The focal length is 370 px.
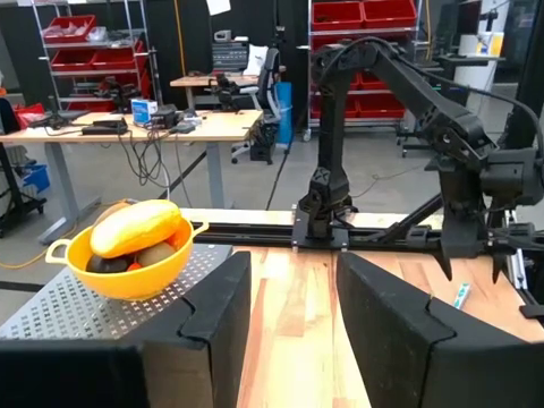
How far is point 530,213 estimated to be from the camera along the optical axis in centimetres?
278.5

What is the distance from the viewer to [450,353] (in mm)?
55

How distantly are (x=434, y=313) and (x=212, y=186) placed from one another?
8.480ft

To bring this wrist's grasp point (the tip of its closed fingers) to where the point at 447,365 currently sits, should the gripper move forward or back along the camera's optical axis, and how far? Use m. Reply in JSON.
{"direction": "back", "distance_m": 0.055}

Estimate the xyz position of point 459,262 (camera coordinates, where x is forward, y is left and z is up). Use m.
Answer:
(0.767, -0.388, -0.121)

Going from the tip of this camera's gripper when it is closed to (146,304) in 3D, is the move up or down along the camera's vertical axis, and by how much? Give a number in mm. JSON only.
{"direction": "down", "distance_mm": 103}

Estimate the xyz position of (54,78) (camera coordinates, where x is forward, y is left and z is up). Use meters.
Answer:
(4.900, 2.964, 1.709)

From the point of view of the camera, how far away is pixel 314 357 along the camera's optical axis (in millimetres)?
553

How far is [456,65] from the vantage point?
3.52m

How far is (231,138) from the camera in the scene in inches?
81.60

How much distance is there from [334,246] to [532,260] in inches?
15.88

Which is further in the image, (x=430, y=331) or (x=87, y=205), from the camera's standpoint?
(x=87, y=205)

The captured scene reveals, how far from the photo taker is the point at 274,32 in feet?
14.77

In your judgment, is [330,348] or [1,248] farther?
[1,248]

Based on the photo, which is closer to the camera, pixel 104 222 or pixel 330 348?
pixel 104 222

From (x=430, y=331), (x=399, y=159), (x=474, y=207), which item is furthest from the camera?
(x=399, y=159)

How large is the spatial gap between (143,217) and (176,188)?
9.590ft

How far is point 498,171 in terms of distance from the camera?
1.687 ft

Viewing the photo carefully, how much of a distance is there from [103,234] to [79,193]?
326.2 centimetres

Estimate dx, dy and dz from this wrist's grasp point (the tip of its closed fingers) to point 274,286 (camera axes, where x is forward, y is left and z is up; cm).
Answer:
(60.6, 0.2, -14.0)

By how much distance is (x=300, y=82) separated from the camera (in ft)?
15.12

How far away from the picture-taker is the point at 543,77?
0.64 m

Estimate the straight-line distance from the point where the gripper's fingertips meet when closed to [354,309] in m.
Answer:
0.02

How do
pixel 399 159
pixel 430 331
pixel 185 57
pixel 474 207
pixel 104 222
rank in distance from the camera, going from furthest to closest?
pixel 185 57
pixel 399 159
pixel 474 207
pixel 104 222
pixel 430 331

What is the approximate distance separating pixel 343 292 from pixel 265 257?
71.1 centimetres

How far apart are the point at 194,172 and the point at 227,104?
108.6 cm

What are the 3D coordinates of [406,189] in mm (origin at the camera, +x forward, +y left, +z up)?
(3249, -1176, 124)
